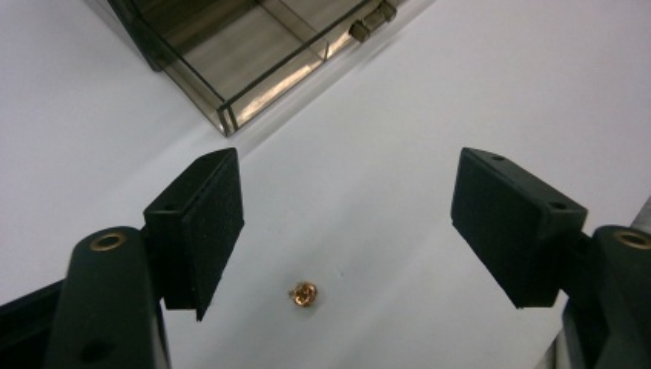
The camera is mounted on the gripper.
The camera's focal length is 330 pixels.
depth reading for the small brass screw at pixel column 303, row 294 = 167 mm
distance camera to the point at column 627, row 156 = 205 mm
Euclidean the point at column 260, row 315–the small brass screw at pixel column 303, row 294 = 23 mm
